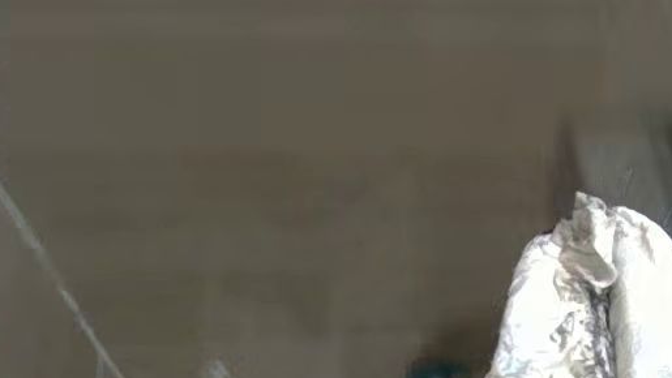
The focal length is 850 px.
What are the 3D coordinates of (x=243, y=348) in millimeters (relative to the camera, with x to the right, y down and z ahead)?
(-68, 122, 667)

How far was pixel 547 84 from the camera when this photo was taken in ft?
1.36

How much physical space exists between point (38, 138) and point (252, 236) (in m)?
0.13

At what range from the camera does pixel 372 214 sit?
20.38 inches

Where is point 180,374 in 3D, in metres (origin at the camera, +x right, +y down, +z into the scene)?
(-0.120, 0.149, 0.704)

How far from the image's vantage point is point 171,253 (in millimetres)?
570

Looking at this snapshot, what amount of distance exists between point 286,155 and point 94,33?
0.11 metres

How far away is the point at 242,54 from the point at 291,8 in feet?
0.13

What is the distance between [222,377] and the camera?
2.318 feet

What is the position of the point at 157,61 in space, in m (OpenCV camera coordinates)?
(-0.082, -0.060, 0.443)

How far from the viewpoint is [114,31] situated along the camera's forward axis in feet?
1.42

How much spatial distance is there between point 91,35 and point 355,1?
0.13m

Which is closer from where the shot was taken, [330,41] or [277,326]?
[330,41]

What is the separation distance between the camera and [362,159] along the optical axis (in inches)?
18.85

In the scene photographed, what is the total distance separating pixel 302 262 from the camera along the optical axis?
57.3 centimetres

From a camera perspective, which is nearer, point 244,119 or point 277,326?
point 244,119

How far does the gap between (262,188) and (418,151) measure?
9.8 cm

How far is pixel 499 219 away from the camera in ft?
1.66

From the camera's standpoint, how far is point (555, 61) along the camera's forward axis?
1.329ft

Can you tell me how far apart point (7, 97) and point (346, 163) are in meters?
0.17
